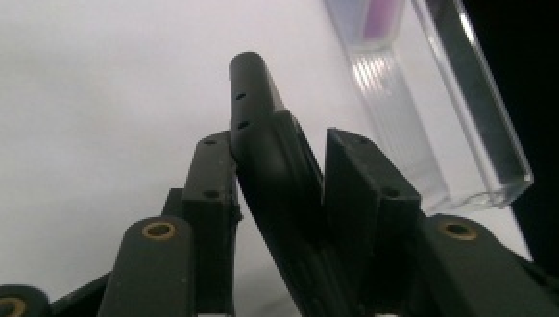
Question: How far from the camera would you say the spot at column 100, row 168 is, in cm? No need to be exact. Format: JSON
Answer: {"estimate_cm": 19}

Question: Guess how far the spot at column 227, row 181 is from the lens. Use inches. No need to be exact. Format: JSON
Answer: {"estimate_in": 4}

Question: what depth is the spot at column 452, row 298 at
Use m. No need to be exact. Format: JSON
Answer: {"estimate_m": 0.06}

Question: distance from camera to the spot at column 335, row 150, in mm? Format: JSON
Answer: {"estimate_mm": 104}

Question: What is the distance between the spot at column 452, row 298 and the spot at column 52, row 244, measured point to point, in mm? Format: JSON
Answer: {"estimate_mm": 161}

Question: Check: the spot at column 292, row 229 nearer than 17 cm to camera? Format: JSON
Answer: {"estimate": true}

